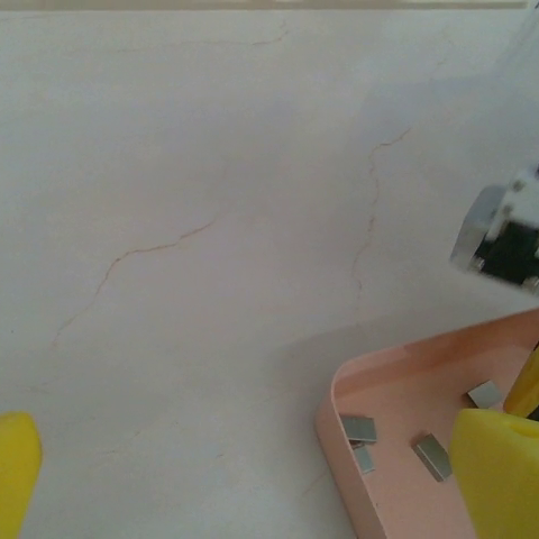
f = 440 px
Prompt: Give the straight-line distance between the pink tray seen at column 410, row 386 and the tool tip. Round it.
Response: Something like 19 centimeters.

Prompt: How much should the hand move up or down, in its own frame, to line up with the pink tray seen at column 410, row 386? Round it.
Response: Move 10 centimeters down.

